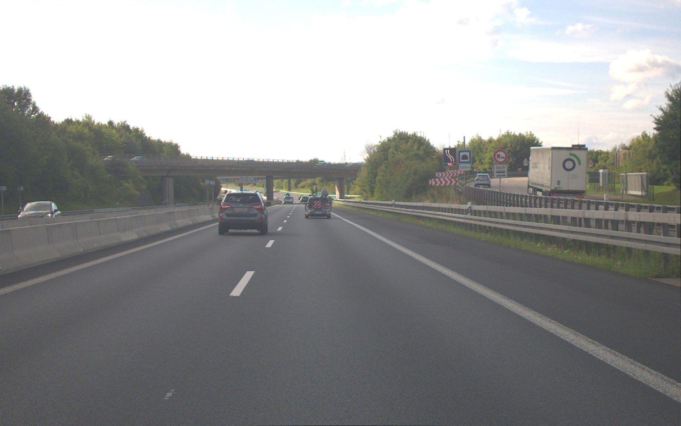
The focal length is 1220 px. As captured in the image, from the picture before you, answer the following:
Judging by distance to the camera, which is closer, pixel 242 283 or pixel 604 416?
pixel 604 416

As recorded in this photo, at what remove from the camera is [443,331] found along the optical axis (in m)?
13.7

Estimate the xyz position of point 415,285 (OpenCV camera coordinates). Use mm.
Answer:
(1297, 1285, 20493)

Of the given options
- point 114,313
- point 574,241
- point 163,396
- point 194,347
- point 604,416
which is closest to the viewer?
point 604,416

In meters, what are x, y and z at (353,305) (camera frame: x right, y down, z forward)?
(0.21, 1.32, 16.68)

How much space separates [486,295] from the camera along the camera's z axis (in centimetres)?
1865

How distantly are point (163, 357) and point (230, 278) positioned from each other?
10.7m

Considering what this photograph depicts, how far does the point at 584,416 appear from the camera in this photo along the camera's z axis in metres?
8.39

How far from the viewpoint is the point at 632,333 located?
13.5 m

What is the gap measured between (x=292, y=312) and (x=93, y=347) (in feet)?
13.4

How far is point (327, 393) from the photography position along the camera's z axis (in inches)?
374

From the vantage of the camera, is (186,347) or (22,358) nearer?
(22,358)

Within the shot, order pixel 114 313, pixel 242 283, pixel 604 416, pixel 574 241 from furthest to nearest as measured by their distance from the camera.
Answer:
1. pixel 574 241
2. pixel 242 283
3. pixel 114 313
4. pixel 604 416

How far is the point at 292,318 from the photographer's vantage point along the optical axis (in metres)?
14.9

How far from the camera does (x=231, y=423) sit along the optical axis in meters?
8.23

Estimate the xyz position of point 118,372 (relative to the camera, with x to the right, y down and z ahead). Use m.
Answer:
(-1.90, 1.41, 10.52)

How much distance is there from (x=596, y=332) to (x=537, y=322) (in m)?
1.12

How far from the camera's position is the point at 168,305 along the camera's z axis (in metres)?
16.7

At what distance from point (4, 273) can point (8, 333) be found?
29.1 feet

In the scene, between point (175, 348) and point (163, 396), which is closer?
point (163, 396)

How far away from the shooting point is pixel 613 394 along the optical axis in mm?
9360

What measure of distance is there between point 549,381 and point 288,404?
2463 millimetres

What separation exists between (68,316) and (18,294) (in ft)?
11.7
